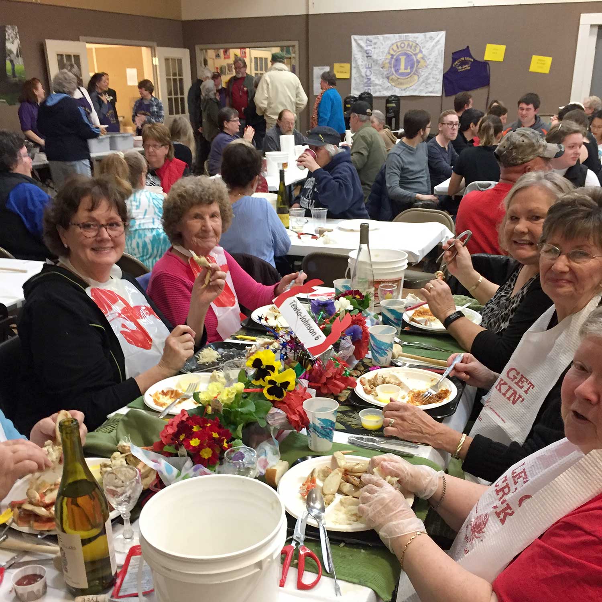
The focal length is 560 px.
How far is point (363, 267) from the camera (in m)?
2.242
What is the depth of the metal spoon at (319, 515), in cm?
113.8
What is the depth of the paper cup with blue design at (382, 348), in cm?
190.3
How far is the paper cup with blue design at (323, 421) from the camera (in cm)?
139.4
